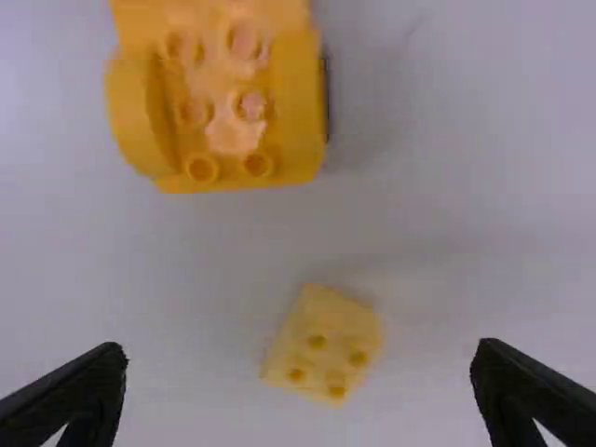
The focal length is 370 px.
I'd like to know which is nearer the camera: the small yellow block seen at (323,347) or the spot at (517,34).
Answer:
The spot at (517,34)
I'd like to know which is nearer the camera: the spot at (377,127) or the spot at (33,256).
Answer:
The spot at (377,127)
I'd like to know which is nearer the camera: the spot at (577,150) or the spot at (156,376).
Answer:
The spot at (577,150)
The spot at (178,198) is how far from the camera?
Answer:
Approx. 13 centimetres
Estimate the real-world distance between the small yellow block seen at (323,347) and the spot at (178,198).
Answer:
Approx. 7 centimetres
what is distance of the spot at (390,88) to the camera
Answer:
Approx. 11 centimetres
